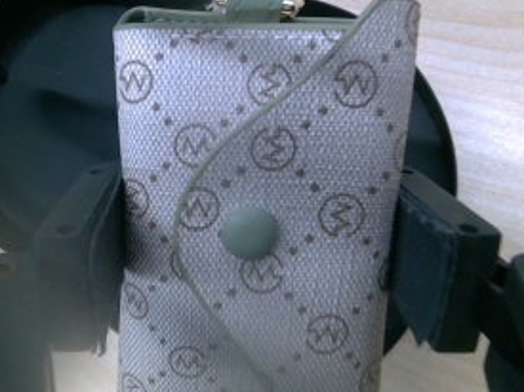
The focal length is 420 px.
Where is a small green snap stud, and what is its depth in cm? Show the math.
Pixel: (250, 223)
Endpoints: (221, 234), (277, 234)
Size in pixels = 277 − 221 = 56 px
Physical size ≈ 1.0 cm
Distance from the camera = focal length × physical size / size in pixels = 420 × 1.0 / 56 = 7.5 cm
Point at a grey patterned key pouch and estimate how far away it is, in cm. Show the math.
Pixel: (263, 99)
Endpoints: (124, 183), (397, 183)
Size in pixels = 397 − 124 = 273 px
Physical size ≈ 5.2 cm
Distance from the camera = focal length × physical size / size in pixels = 420 × 5.2 / 273 = 8.0 cm
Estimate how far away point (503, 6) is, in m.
0.144
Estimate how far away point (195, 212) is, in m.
0.078
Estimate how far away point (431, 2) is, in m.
0.156
